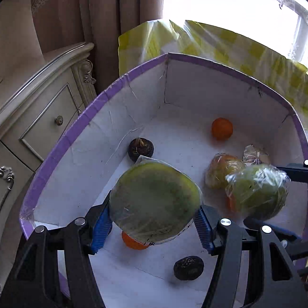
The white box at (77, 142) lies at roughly 12.8 centimeters from the camera.
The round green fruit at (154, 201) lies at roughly 8.5 centimeters from the camera.
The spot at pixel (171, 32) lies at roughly 22.2 centimeters from the camera.
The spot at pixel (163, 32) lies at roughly 20.4 centimeters from the camera.
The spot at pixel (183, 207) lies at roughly 8.6 centimeters from the camera.
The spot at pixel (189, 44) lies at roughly 28.4 centimeters from the camera.
